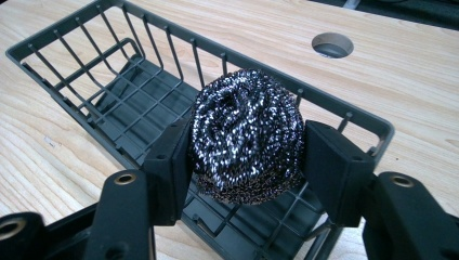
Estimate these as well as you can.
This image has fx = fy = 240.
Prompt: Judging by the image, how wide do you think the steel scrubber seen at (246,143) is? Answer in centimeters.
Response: roughly 4 cm

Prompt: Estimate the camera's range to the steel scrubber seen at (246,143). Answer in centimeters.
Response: roughly 9 cm

